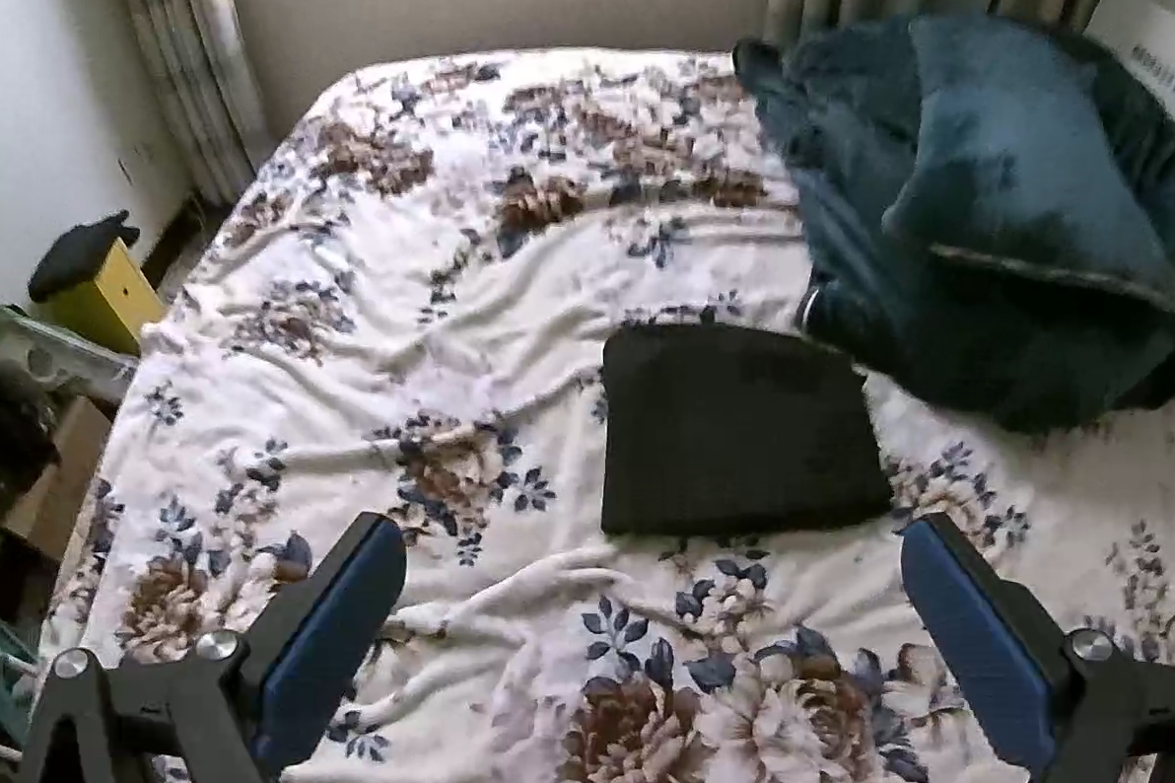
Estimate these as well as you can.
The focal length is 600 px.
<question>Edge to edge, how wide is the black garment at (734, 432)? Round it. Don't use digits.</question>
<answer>thirty-one centimetres</answer>
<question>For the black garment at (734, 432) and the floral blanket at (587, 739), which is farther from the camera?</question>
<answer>the black garment</answer>
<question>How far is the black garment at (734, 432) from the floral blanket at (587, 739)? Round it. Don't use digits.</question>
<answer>thirty-seven centimetres</answer>
